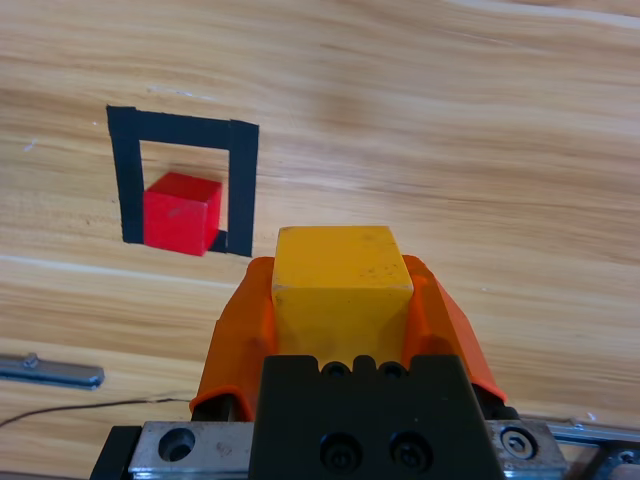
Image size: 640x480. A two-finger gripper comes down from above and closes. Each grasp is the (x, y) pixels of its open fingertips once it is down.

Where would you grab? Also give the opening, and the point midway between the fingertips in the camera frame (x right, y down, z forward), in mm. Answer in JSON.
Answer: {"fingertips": [[187, 150], [190, 257]], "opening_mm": 82, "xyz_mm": [-93, -29, 279]}

